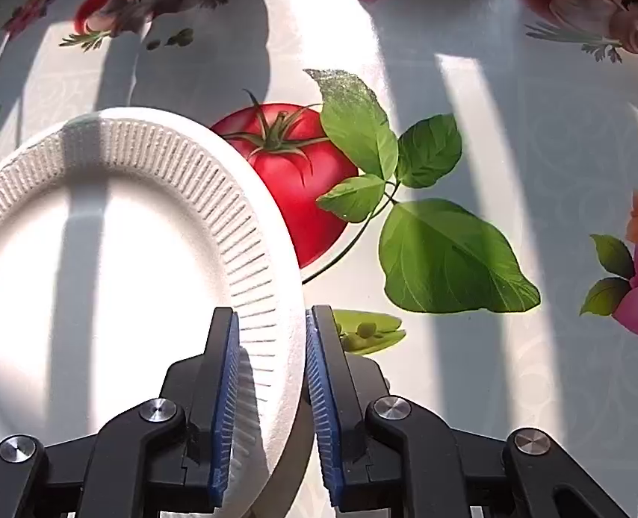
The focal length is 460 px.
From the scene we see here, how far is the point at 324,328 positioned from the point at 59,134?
0.455 ft

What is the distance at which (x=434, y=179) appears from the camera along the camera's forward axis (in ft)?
0.47

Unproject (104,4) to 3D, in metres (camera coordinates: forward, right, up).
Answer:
(0.219, -0.125, 0.149)

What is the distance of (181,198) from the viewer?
151 millimetres

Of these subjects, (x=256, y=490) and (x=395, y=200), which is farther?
(x=395, y=200)

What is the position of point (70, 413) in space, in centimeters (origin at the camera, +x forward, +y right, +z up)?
(14.1, -8.6, -5.8)

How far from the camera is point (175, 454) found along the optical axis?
0.240 feet

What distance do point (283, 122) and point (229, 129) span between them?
0.071ft

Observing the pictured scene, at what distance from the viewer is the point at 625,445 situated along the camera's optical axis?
0.344 feet

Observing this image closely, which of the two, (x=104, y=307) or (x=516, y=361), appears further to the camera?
(x=104, y=307)

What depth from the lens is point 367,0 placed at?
172mm

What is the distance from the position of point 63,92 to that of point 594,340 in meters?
0.26

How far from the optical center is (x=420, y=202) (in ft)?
0.46

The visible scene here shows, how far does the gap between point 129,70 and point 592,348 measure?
0.22m

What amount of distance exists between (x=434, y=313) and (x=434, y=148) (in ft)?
0.18

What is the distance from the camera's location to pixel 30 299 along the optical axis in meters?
0.16

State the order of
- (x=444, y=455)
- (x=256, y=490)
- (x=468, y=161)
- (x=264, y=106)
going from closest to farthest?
1. (x=444, y=455)
2. (x=256, y=490)
3. (x=468, y=161)
4. (x=264, y=106)

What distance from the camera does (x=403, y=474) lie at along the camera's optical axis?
0.07 metres

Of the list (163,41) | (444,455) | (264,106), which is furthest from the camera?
(163,41)

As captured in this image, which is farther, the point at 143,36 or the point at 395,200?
the point at 143,36

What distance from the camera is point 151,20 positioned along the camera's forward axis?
0.659 ft

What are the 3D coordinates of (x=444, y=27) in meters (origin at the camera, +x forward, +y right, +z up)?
(0.160, 0.052, 0.089)
